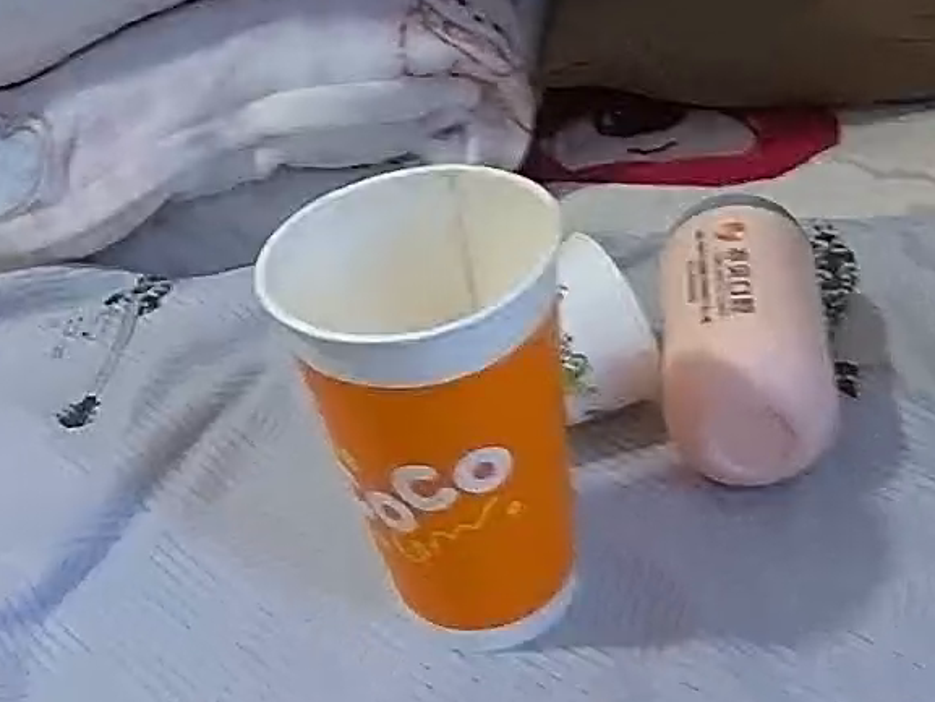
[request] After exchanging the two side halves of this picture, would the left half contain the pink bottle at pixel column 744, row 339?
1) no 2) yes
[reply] 2
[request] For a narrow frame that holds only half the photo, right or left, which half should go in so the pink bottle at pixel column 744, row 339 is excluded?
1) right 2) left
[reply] 2
